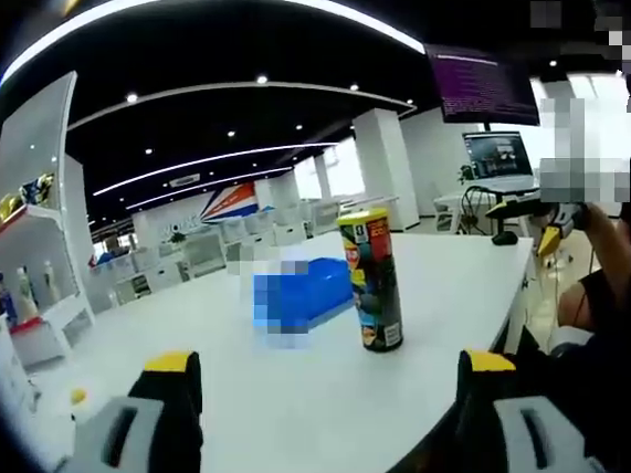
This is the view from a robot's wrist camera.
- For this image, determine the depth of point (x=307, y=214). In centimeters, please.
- The camera is 306.9 centimeters from point (x=307, y=214).
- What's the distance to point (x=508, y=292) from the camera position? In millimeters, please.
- It's 328 millimeters away.
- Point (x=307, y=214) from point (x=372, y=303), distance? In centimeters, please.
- Somewhere around 280.9 centimeters.
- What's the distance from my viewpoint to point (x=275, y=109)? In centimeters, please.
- It's 383.8 centimeters away.
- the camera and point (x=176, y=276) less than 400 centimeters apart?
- Yes
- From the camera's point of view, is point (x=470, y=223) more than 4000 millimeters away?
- No
